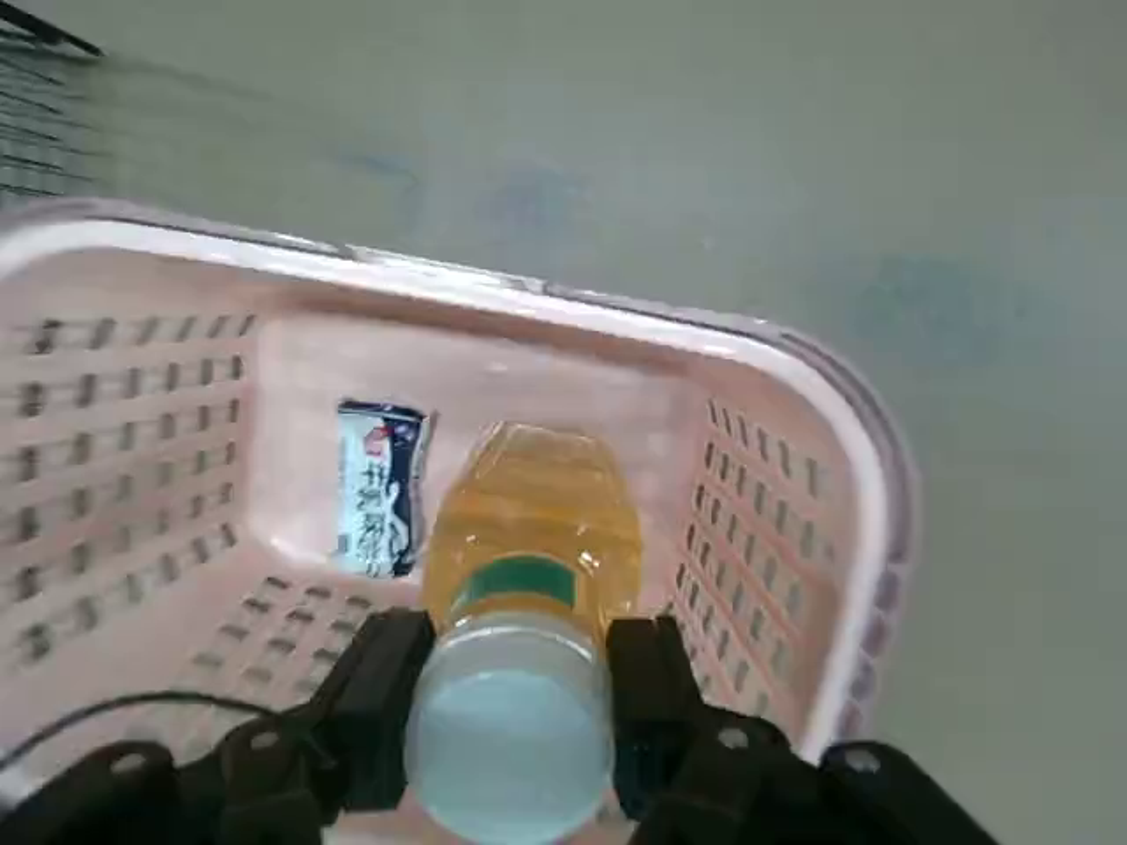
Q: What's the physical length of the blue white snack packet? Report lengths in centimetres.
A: 9.0 cm
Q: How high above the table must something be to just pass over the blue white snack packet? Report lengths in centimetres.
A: 2.7 cm
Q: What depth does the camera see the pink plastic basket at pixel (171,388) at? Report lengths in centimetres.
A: 29.1 cm
